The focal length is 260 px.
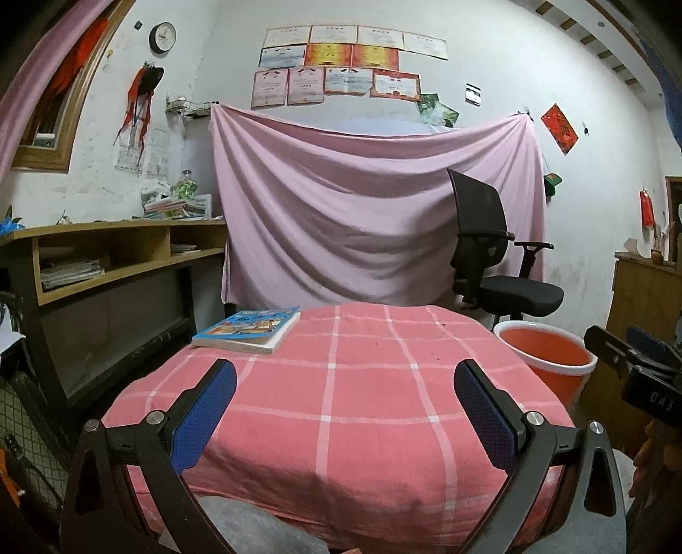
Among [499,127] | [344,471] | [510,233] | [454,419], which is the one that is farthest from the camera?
[499,127]

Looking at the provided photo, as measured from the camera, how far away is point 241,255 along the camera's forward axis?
1160 mm

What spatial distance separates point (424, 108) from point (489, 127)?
408 millimetres

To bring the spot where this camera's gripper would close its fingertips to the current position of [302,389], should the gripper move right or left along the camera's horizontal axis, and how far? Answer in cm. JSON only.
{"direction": "left", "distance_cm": 4.4}

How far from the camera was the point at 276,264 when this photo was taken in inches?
48.02

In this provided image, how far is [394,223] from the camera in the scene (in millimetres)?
1212

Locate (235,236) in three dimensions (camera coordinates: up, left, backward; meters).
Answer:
(0.241, 0.504, -1.138)

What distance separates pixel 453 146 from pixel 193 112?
4.780ft

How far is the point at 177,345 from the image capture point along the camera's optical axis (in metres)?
1.212

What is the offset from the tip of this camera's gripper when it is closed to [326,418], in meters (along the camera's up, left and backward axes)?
(-0.091, 0.015, -0.099)

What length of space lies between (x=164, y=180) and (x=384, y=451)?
4.838ft

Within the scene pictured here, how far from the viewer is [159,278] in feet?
3.641

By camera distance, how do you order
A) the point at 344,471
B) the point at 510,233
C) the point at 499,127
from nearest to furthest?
the point at 344,471
the point at 510,233
the point at 499,127

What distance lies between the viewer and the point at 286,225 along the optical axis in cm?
118.5

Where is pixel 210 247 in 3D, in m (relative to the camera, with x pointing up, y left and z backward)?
(0.196, 0.634, -1.135)

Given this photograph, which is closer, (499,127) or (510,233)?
(510,233)

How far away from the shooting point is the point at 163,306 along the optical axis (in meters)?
1.142

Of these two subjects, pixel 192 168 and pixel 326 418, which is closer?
pixel 326 418

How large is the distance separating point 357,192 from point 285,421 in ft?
3.795

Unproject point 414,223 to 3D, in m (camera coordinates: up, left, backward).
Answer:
(0.312, -0.350, -1.214)

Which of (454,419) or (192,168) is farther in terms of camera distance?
(192,168)

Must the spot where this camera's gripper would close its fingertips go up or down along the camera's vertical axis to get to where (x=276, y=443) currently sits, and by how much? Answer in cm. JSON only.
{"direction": "down", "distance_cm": 10.2}

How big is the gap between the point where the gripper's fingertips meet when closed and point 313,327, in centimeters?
33.2

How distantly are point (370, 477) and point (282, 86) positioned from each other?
161.7 centimetres

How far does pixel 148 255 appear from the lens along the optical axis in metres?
0.717

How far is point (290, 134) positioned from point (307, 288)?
781 millimetres

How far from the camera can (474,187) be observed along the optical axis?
1086 mm
